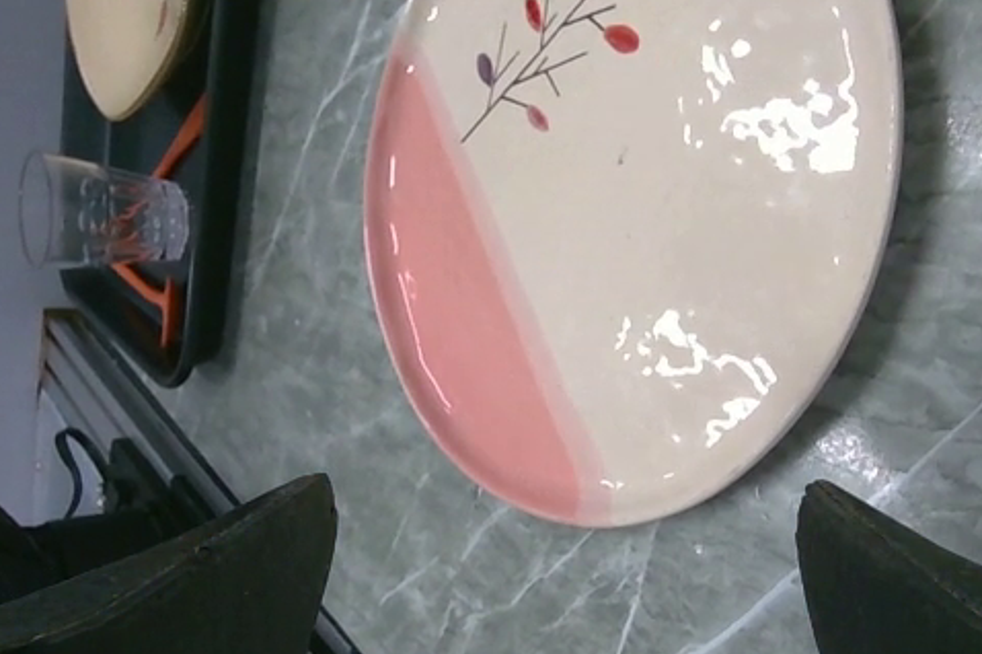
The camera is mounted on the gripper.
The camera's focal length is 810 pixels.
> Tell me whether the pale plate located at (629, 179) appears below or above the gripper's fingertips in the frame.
Above.
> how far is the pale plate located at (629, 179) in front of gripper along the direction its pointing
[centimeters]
Approximately 11.7 cm.
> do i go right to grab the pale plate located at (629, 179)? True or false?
True.
